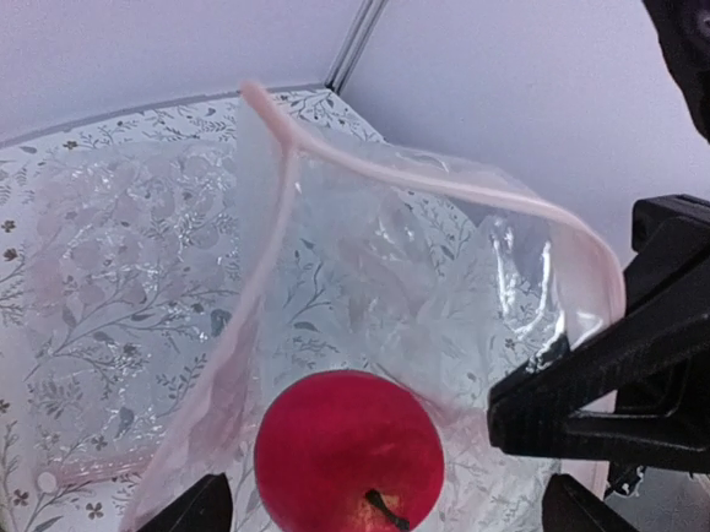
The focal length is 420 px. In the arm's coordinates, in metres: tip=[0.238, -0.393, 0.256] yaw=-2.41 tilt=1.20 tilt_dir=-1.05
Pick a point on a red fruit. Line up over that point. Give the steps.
Red fruit: at (350, 456)
Going straight down, the gripper lands at: (320, 522)
Error right in the image ≈ 0.004 m
Error up in the image ≈ 0.022 m
Image right, in the arm's axes = (cos(yaw), sin(yaw)) = (cos(-2.41), sin(-2.41)) = (-0.744, -0.668)
Image up, in the arm's axes = (-sin(yaw), cos(yaw)) = (0.668, -0.744)
Move = error right · image right + error up · image up = 0.004 · (-0.744, -0.668) + 0.022 · (0.668, -0.744) = (0.012, -0.019) m
Target = tip + move = (0.238, -0.393) + (0.012, -0.019) = (0.250, -0.412) m
Length of the move = √(0.012² + (-0.019)²) = 0.022 m
Lined up before moving (within 0.02 m)? 0.022 ≥ 0.02, so no
